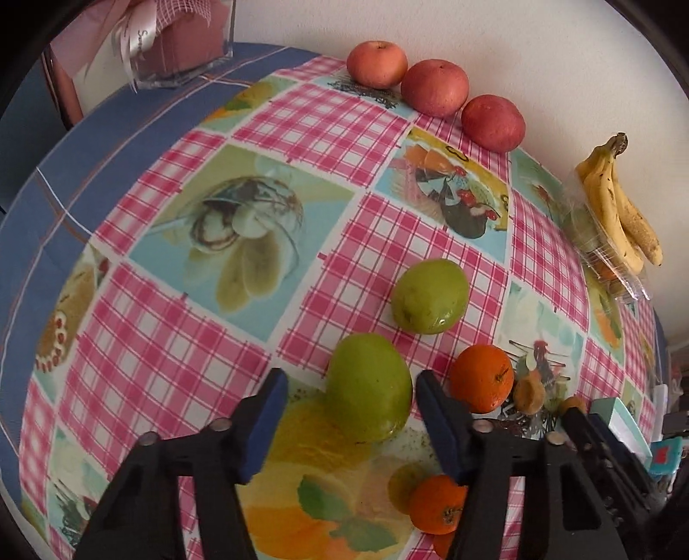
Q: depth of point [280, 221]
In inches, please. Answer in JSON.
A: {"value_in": 6.0}
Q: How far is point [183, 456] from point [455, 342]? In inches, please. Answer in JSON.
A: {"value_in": 5.9}
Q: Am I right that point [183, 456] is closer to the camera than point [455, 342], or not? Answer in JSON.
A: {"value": true}
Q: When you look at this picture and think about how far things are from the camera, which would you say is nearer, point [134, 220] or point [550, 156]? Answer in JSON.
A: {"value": "point [134, 220]"}
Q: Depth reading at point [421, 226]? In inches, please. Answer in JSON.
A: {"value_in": 6.7}
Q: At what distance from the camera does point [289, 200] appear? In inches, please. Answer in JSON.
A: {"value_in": 6.2}
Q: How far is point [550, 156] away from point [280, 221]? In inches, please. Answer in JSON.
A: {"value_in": 15.1}
